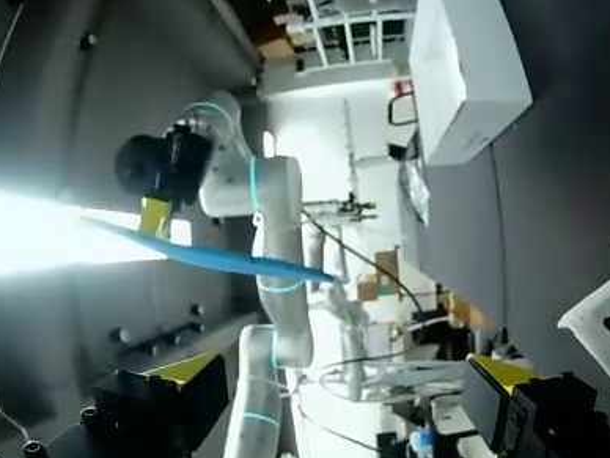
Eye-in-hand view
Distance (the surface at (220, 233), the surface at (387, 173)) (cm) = 256
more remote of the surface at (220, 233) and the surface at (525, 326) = surface at (220, 233)
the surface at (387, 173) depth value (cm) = 434
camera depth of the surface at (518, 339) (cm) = 47
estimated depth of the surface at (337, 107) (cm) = 463
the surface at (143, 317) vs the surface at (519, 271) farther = surface at (143, 317)
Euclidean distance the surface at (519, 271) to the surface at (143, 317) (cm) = 322
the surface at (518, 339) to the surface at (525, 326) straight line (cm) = 5
